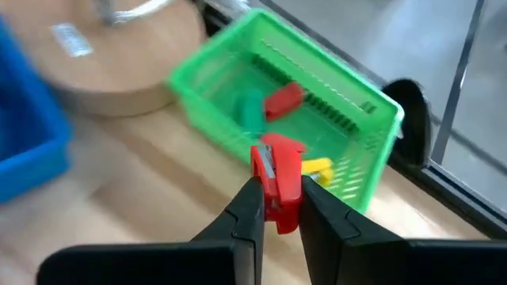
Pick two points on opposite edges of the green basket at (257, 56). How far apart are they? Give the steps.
True size ≈ 15.2 cm
Edges: (201, 48), (381, 173)
Size in pixels = sqrt((381 - 201)^2 + (173 - 48)^2) = 219 px
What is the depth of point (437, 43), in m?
1.797
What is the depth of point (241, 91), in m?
0.239
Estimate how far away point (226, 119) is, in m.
0.163
